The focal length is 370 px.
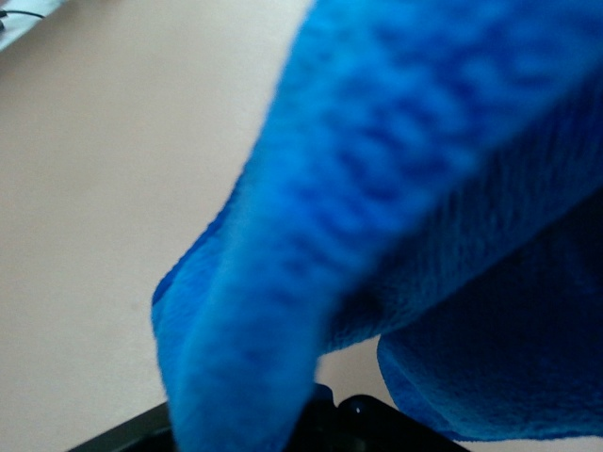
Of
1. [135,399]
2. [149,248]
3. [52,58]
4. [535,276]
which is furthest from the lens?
[52,58]

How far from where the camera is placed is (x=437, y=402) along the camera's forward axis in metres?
0.131

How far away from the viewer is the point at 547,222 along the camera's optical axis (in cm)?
10.4

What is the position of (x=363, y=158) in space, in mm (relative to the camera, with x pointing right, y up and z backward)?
(15, 18, -93)

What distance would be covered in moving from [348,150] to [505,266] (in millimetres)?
66

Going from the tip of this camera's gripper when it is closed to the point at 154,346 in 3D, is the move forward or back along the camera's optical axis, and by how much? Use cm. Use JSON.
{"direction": "forward", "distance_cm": 16.6}

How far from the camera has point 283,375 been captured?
3.93 inches

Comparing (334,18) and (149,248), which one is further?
(149,248)

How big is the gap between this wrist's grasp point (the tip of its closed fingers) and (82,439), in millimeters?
224

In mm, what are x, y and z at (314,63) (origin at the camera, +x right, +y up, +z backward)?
(3, 44, -96)

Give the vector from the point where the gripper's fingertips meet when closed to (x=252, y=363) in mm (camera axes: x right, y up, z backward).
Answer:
(-4, 26, 66)

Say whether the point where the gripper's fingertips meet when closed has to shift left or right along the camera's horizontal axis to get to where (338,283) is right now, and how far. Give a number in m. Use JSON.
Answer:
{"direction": "right", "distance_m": 0.019}

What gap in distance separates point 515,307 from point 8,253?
417 mm

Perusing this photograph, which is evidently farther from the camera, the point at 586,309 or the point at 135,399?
the point at 135,399

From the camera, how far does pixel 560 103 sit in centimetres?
7.4

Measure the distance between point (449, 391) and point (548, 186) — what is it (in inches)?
3.13

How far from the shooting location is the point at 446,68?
0.054 meters

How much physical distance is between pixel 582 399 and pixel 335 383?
0.253 m

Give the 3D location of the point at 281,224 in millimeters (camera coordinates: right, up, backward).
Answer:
(-6, 1, -97)

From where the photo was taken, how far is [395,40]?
7.4 centimetres

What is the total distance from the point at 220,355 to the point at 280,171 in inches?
2.06

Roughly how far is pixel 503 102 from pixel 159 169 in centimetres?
44.0

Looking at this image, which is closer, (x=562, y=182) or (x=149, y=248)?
(x=562, y=182)

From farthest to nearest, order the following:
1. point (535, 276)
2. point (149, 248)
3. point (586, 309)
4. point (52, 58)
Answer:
point (52, 58) > point (149, 248) > point (535, 276) > point (586, 309)

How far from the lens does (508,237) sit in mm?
108

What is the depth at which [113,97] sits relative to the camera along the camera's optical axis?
0.501 meters

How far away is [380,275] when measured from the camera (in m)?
0.107
